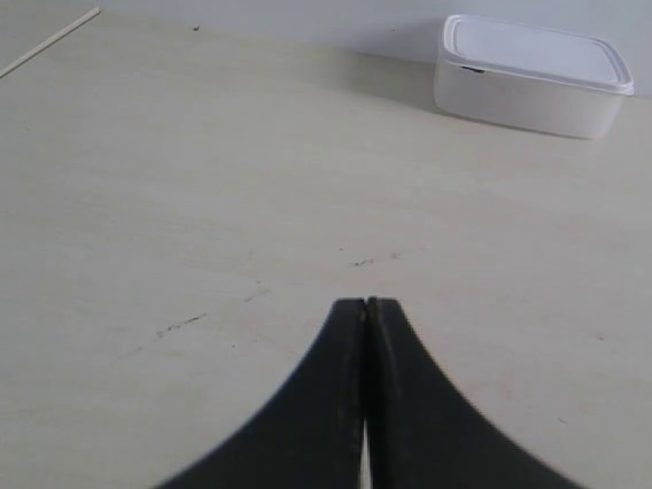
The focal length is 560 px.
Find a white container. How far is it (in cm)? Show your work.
Location: (503, 74)
Endpoints: (437, 61), (626, 95)
Size in pixels = √((626 − 437)² + (95 − 61)²) = 192 px
True size ≈ 17.3 cm
Depth = focal length × true size / size in pixels = 560 × 17.3 / 192 = 50.5 cm
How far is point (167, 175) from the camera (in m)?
0.430
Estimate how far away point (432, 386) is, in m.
0.082
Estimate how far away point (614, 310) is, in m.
0.373
